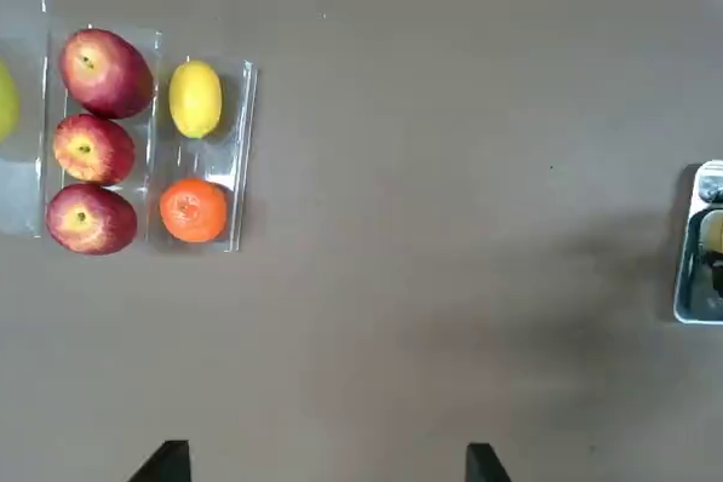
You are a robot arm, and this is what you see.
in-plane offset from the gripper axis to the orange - 18.1 cm left and 10.5 cm up
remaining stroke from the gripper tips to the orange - 38.4 cm
